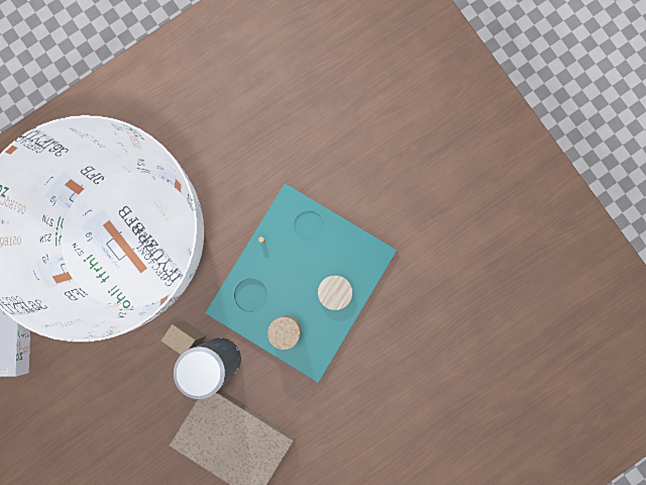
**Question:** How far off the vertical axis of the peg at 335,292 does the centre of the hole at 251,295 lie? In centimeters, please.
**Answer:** 10.4 cm

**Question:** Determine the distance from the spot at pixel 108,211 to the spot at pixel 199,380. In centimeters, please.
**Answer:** 27.0 cm

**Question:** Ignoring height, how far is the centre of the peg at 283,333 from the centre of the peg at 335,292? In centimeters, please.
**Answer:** 7.6 cm

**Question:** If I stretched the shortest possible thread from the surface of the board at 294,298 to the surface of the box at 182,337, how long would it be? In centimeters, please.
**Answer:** 2.3 cm

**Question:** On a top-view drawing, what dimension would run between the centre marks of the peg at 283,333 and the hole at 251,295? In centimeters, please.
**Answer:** 6.1 cm

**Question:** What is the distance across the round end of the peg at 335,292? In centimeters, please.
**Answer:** 4.1 cm

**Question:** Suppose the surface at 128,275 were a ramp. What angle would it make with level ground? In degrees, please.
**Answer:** 0°

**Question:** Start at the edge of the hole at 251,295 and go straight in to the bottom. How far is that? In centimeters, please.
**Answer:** 0.9 cm

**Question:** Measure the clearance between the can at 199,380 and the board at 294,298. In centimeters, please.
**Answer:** 1.2 cm

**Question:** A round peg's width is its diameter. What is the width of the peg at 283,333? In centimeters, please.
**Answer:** 3.7 cm

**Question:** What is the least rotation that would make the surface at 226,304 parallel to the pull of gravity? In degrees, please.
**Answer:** 90°

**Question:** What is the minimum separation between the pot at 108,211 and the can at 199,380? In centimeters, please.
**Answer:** 4.7 cm

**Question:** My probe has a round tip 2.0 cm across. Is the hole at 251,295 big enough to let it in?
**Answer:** Yes

